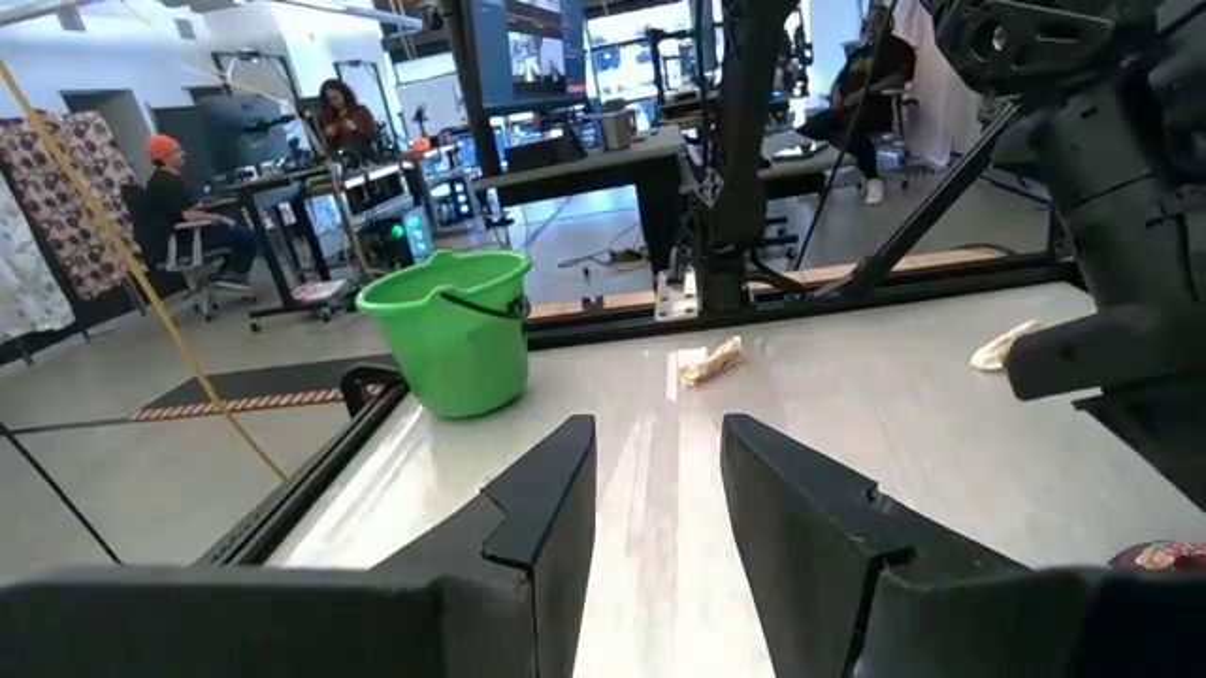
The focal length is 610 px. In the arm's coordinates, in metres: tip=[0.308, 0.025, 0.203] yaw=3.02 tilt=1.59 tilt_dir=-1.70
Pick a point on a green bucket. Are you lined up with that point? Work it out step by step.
Green bucket: at (445, 304)
Spot straight below the gripper: below the image
Offset right in the image ≈ -0.162 m
Offset up in the image ≈ 0.409 m
Image right, in the arm's axes = (cos(yaw), sin(yaw)) = (cos(3.02), sin(3.02)) = (-0.993, 0.121)
Image up, in the arm's axes = (-sin(yaw), cos(yaw)) = (-0.121, -0.993)
Move = offset right · image right + offset up · image up = -0.162 · (-0.993, 0.121) + 0.409 · (-0.121, -0.993) = (0.111, -0.426) m
New position = tip + move = (0.308, 0.025) + (0.111, -0.426) = (0.419, -0.401) m
Distance to move = √(0.111² + (-0.426)²) = 0.440 m
Lined up (within 0.02 m)? 0.440 ≥ 0.02, so no
